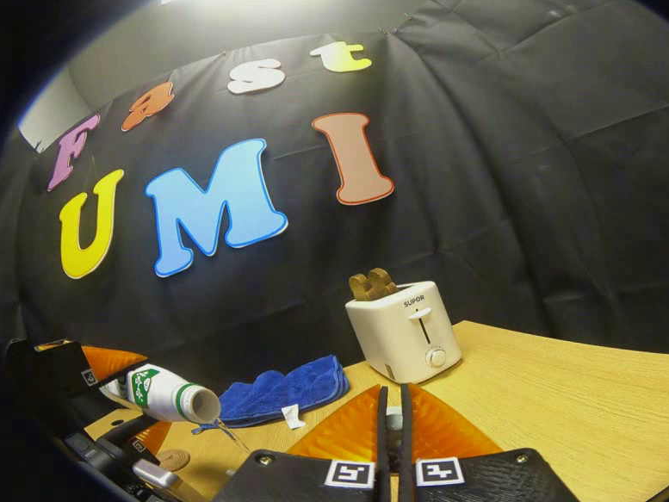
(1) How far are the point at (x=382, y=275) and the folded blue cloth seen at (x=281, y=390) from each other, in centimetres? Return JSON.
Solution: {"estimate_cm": 30.5}
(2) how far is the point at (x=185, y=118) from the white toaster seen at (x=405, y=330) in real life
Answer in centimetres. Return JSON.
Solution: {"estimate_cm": 94.2}
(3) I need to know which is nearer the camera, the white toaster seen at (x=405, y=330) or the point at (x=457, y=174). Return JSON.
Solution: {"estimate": "white toaster seen at (x=405, y=330)"}
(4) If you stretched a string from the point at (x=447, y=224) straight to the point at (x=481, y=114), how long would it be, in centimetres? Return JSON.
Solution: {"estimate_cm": 36.7}
